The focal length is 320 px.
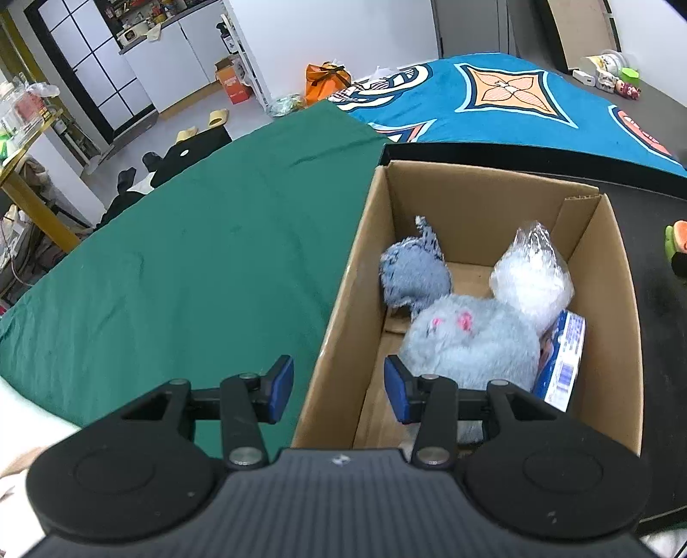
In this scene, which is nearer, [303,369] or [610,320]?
[610,320]

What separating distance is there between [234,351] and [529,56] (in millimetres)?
799

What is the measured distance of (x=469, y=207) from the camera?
19.6cm

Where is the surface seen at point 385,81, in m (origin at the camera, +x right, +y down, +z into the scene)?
(0.081, -0.358, 0.475)

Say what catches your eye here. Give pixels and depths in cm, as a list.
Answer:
- grey-blue plush (414, 270): 19.7 cm
- fluffy pale-blue plush (472, 344): 14.6 cm
- cardboard box (485, 201): 18.8 cm
- blue-and-white packet (566, 356): 13.6 cm

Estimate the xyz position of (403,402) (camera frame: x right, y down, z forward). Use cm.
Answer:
(2.1, 3.8, 9.7)

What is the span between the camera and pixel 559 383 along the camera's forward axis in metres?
0.128

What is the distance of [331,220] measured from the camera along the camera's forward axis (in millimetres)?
328

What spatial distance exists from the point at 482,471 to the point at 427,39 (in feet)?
5.815

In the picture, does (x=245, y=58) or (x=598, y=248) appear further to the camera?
(x=245, y=58)

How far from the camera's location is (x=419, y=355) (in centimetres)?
15.1

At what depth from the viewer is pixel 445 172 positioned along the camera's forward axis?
0.181 metres

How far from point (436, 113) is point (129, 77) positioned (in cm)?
298.1

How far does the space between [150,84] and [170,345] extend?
2.538m

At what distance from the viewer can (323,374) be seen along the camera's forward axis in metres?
0.133

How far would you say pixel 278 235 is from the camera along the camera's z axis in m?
0.338

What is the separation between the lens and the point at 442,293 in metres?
0.207

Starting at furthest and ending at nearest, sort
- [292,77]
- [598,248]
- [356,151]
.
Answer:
[292,77] → [356,151] → [598,248]
